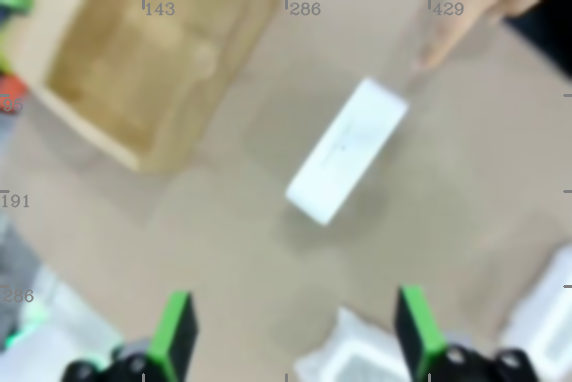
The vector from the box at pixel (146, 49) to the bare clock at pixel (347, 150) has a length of 29 cm.
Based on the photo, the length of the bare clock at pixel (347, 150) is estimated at 13 cm.
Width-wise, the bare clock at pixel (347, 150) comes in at 5 cm.
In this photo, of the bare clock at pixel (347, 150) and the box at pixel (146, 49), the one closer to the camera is the bare clock.
